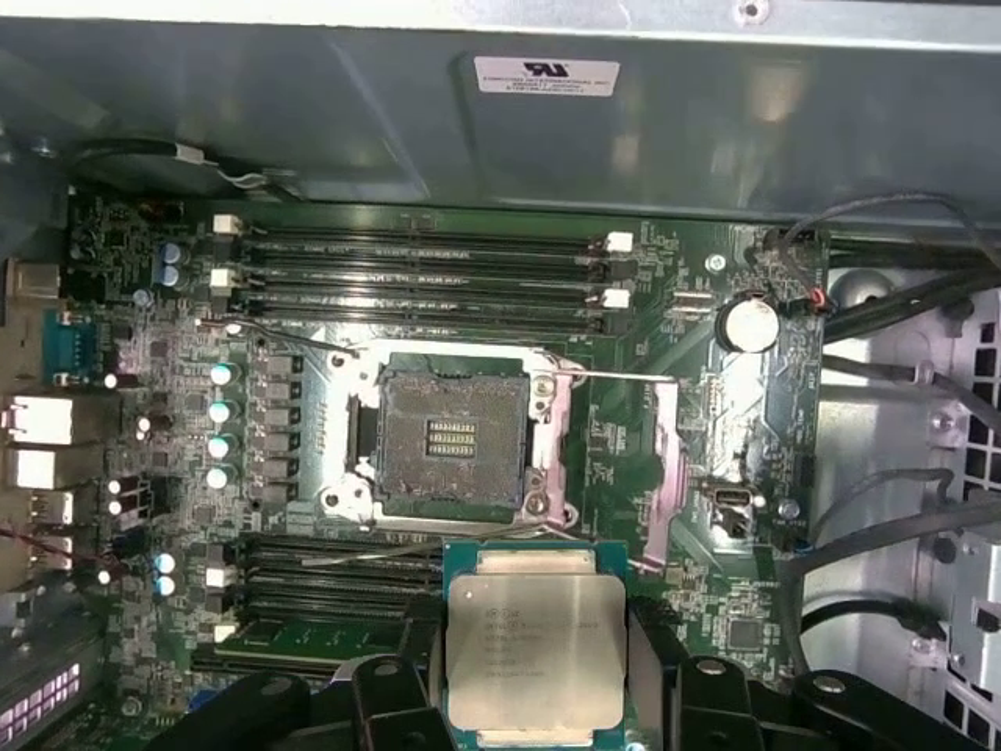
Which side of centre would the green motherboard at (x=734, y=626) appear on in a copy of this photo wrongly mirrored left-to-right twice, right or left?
right
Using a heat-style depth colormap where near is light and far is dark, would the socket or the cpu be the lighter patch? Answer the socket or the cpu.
the cpu
